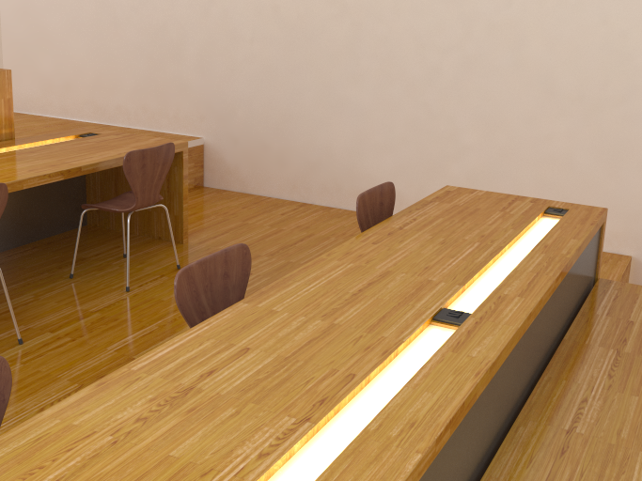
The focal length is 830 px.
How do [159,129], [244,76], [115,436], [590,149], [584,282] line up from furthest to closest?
[159,129] → [244,76] → [590,149] → [584,282] → [115,436]

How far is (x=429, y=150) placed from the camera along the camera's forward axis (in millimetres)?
5476

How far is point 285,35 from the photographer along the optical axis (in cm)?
576

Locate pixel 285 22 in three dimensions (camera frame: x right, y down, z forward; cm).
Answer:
(-25, -152, 574)

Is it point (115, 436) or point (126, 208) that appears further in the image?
point (126, 208)

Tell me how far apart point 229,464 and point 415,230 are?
5.70 ft

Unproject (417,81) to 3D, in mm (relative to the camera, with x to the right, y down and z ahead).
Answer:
(634, -1044, 5394)

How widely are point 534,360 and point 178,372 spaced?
1218mm

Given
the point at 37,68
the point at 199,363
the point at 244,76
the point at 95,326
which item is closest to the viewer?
the point at 199,363

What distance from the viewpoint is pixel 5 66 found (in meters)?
7.03

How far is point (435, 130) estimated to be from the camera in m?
5.42

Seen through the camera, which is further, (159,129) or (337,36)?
(159,129)

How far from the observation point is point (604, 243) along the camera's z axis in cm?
509

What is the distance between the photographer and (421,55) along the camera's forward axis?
534cm

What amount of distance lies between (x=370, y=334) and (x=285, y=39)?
3.94 metres

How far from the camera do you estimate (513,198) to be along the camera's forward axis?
3.76m

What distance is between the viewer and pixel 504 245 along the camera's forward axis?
9.97 feet

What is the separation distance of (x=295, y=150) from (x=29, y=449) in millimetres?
4447

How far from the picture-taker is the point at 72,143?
463cm

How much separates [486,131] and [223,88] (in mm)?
2004

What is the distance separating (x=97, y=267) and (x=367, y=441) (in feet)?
10.2

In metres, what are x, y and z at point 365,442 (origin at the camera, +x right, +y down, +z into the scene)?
(0.09, 0.40, 1.69)

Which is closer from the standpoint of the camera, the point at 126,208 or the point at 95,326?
the point at 95,326
